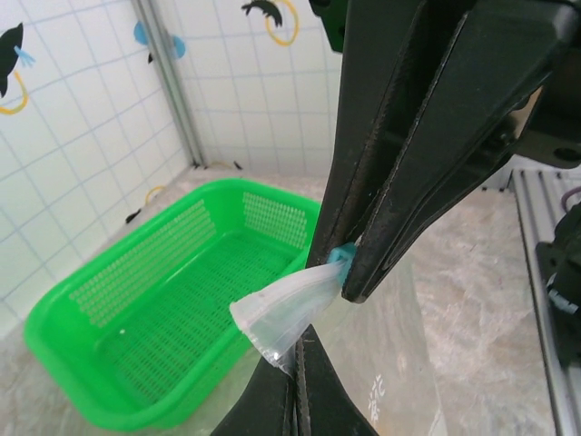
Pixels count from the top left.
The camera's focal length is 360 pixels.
Quick check: how far is the spot at (171, 294) from the spot at (527, 344)?
A. 1.695 m
B. 0.910 m
C. 3.160 m
D. 0.488 m
Answer: D
Estimate the distance between the camera and the spot at (19, 385).
A. 1.583 m
B. 2.896 m
C. 0.473 m
D. 0.865 m
Answer: C
camera to the spot at (563, 396) longer than camera to the spot at (171, 294)?
A. Yes
B. No
Answer: B
